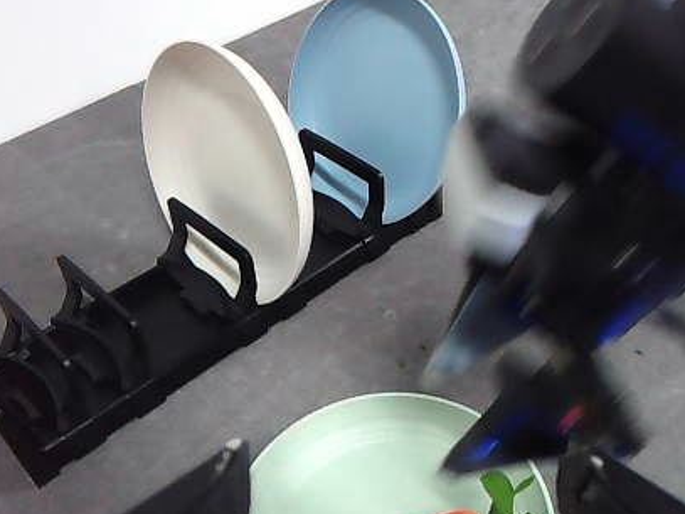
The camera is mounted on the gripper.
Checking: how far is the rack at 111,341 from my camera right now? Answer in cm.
Around 59.5 cm.
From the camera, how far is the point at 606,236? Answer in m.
Around 0.301 m.
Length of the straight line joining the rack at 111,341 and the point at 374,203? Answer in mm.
Around 238 mm.
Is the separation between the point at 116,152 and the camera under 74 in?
Yes.
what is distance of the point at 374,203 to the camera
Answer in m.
Around 0.656 m.
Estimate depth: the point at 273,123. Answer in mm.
Around 525 mm.
